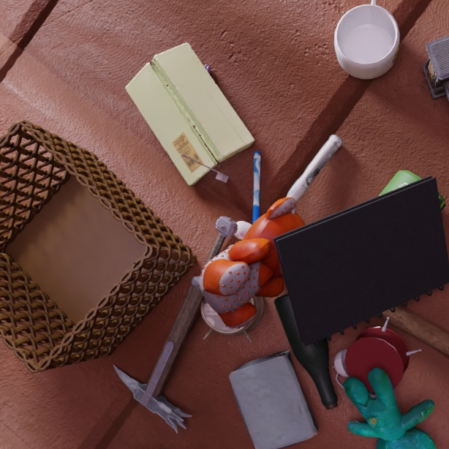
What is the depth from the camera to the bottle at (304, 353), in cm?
96.3
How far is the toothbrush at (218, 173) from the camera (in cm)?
94.1
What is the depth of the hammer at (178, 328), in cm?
96.8
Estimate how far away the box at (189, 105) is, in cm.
101.0
